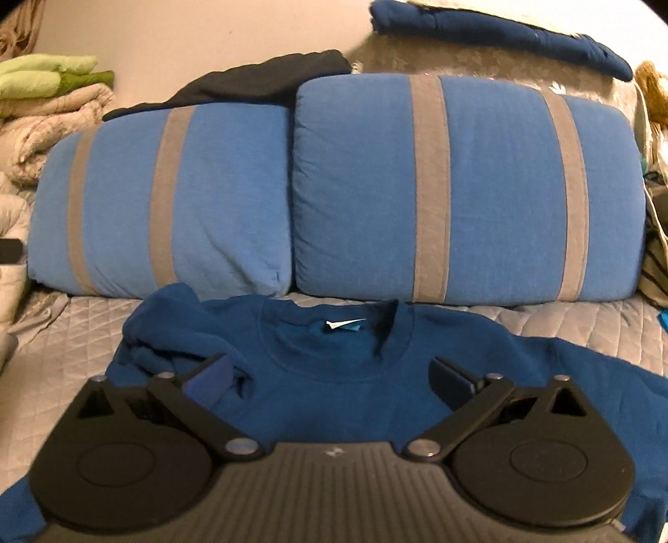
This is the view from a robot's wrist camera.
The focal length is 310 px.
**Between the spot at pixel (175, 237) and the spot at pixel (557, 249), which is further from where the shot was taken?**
The spot at pixel (175, 237).

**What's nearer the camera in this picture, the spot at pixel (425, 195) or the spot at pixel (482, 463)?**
The spot at pixel (482, 463).

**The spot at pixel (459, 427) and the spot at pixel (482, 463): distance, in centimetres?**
Approx. 1.5 cm.

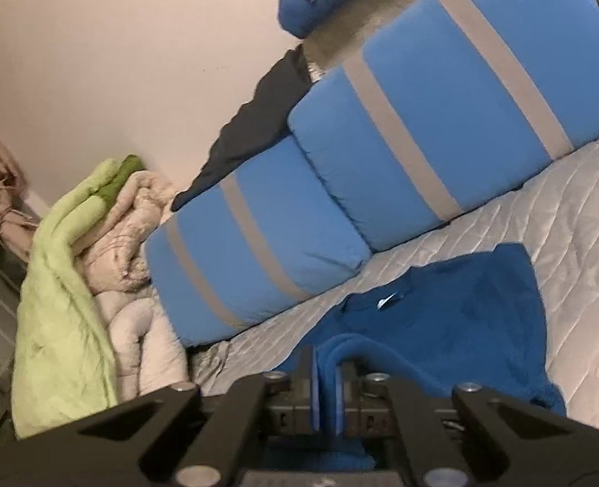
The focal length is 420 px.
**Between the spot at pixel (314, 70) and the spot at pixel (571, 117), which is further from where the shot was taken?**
The spot at pixel (314, 70).

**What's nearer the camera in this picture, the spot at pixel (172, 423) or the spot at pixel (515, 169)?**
The spot at pixel (172, 423).

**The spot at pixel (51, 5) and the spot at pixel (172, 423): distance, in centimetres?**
Approx. 155.0 cm.

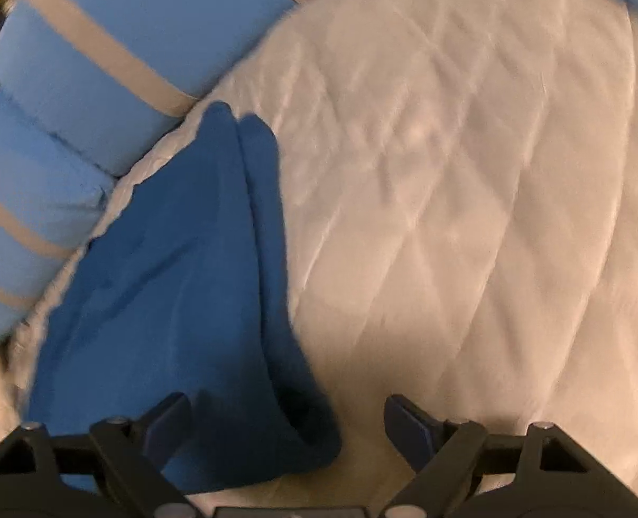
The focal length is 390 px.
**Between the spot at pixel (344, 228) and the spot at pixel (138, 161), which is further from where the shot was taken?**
The spot at pixel (138, 161).

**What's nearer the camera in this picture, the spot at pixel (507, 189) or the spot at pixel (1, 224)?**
The spot at pixel (507, 189).

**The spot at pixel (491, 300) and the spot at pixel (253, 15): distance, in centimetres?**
Approx. 40.5 cm.

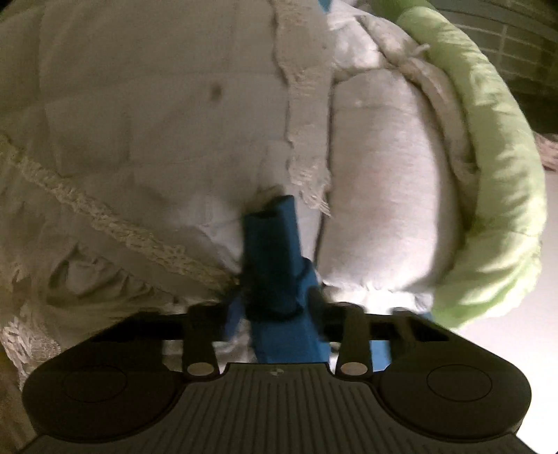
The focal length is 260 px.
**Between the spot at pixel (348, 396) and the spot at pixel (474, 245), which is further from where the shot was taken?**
The spot at pixel (474, 245).

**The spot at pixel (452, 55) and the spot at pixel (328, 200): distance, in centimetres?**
Approx. 27.6 cm.

